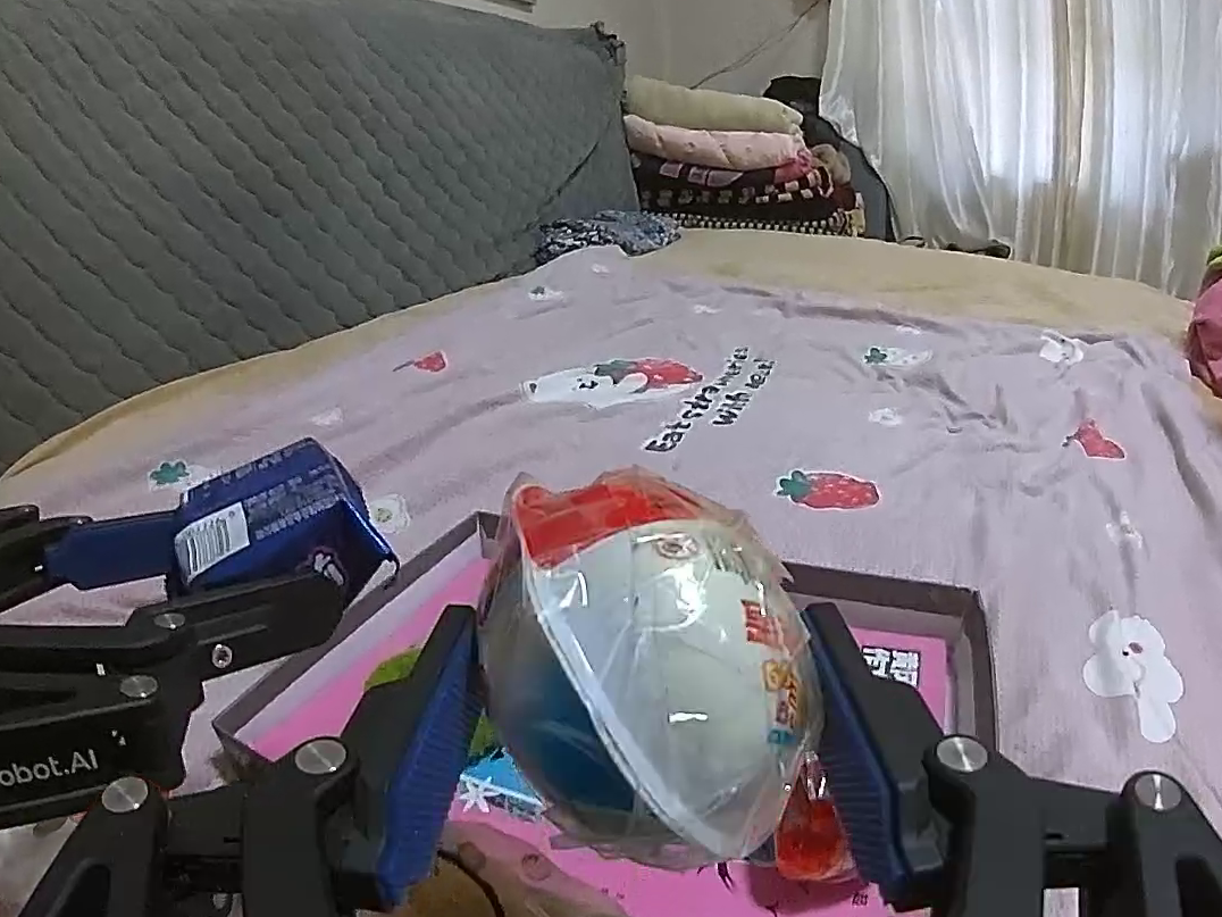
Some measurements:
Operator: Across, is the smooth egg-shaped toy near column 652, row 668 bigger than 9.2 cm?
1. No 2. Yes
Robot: 1.
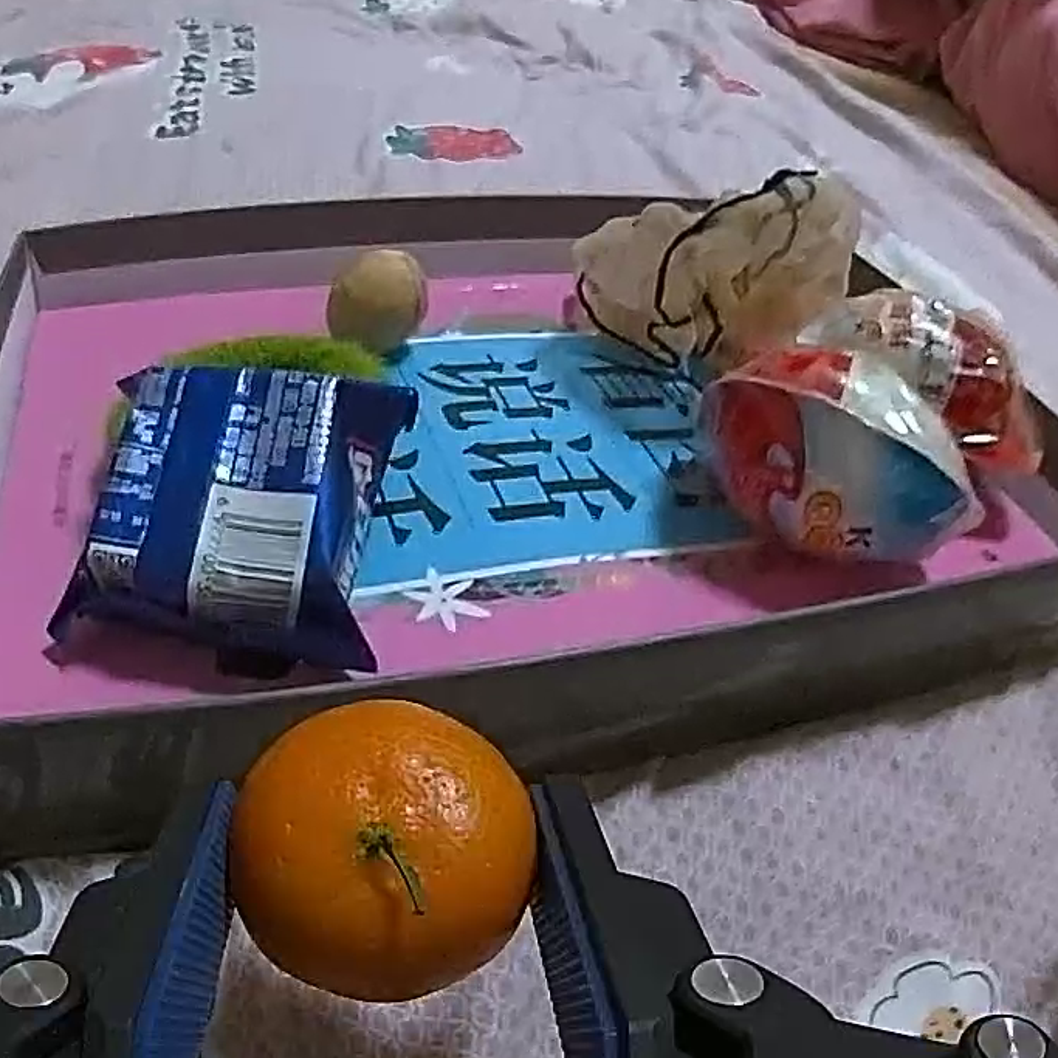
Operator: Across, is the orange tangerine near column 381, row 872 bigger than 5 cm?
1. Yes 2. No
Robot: 2.
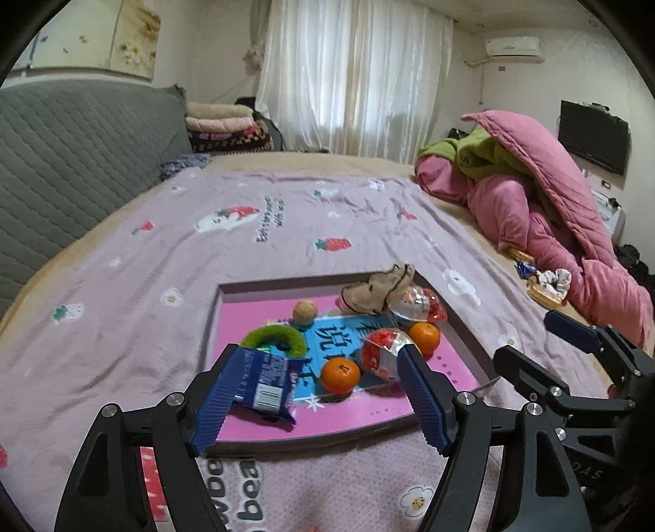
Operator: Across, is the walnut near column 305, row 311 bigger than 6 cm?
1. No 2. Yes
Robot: 1.
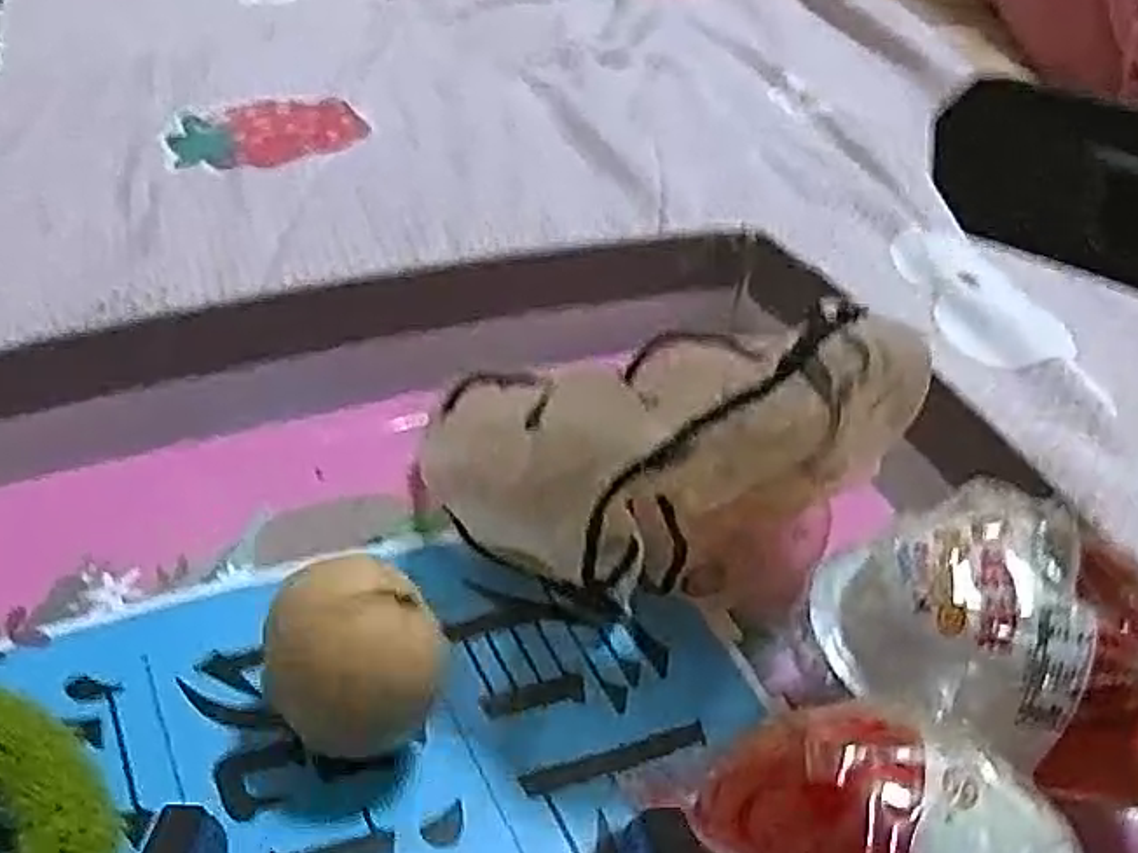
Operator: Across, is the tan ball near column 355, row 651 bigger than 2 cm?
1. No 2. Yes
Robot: 2.
